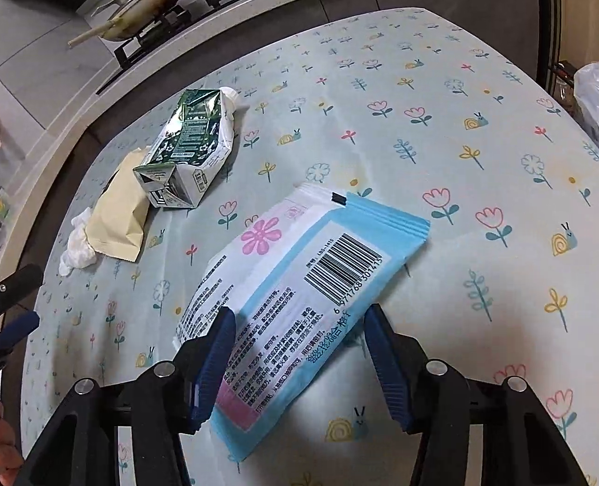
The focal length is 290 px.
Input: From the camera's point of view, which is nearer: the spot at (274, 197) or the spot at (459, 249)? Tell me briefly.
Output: the spot at (459, 249)
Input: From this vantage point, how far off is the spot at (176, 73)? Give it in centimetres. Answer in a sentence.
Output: That's 54.5 cm.
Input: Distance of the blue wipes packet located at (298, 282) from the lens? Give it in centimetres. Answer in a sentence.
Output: The depth is 12.3 cm.
